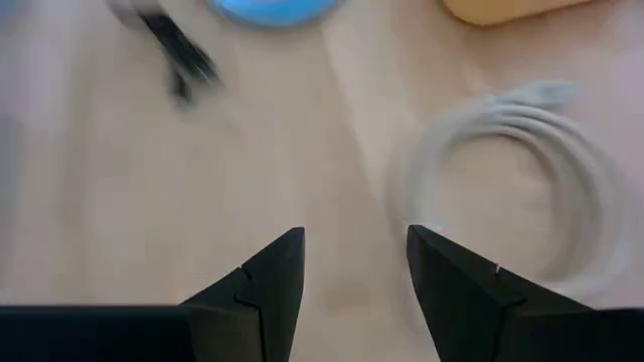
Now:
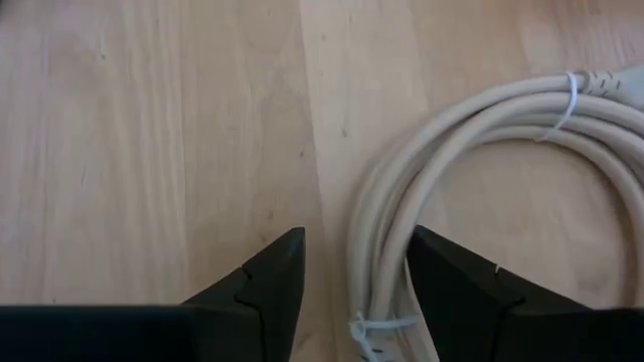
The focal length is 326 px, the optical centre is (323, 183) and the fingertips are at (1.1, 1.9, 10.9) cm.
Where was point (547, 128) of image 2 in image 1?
[492, 125]
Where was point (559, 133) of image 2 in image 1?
[500, 127]
